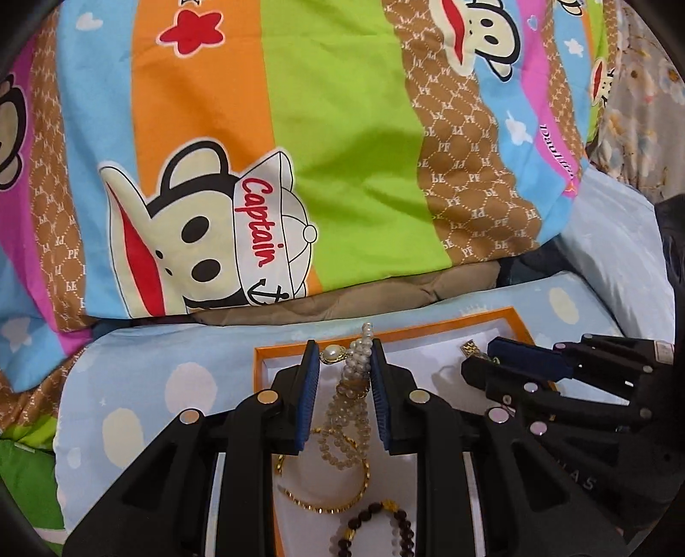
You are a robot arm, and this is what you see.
**Is point (227, 418) set back farther from the camera than point (203, 314)?**
nope

**distance camera point (414, 224)**
284mm

**Is point (456, 73) located more distant from the camera compared to point (119, 244)?**
yep

**Find the depth of point (491, 318).**
194mm

**Estimate the distance between the camera and point (510, 179).**
274mm

**What's the distance between point (414, 224) and point (227, 418)?**
264mm

